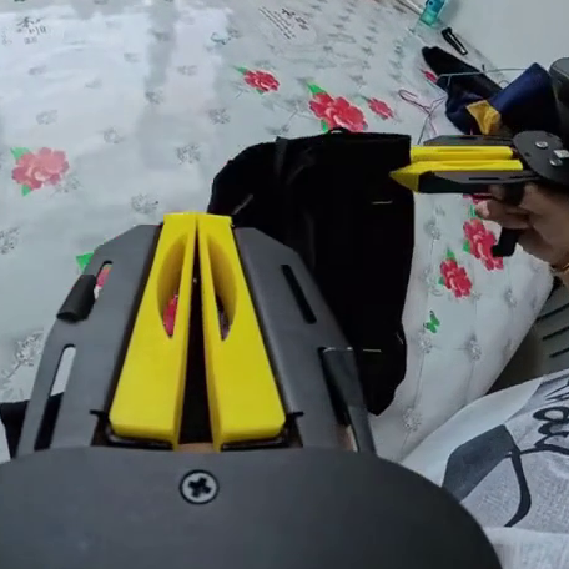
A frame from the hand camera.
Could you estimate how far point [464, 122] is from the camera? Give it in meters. 0.851
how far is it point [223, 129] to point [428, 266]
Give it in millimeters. 407
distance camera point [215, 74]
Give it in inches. 22.7
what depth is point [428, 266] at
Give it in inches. 22.6
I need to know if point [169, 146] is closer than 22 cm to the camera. No.
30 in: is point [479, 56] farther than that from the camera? Yes.
